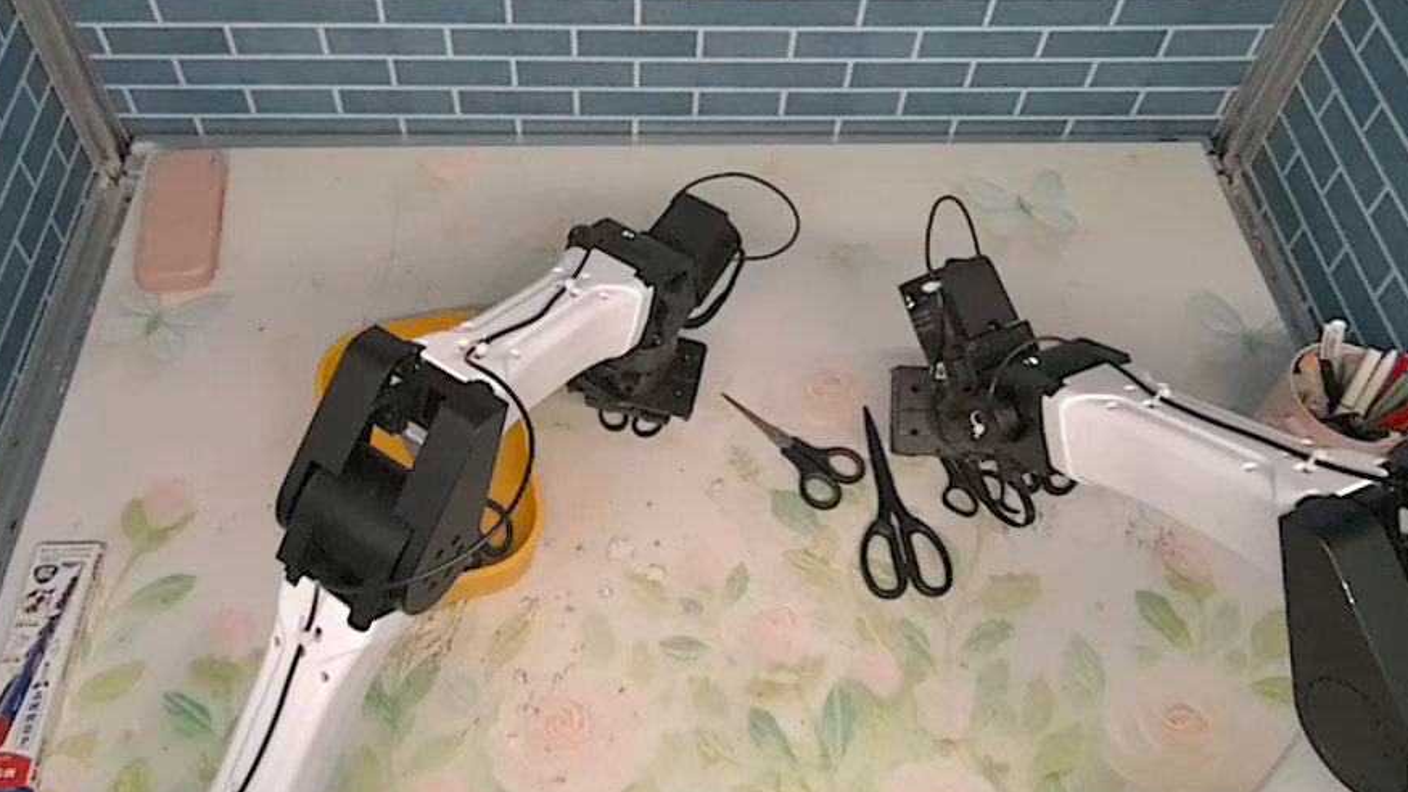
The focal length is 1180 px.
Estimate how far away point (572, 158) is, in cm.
122.9
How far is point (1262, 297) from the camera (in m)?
1.124
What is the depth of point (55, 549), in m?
0.932
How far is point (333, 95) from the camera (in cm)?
123.1
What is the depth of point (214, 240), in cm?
114.2
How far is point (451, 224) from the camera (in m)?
1.200
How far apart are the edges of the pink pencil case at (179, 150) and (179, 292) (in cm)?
16.9
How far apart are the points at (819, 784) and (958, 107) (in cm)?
69.8
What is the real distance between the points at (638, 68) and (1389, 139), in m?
0.681
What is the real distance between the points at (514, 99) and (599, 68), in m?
0.099
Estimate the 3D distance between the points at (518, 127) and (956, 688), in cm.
70.0
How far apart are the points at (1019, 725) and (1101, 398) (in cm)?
34.6
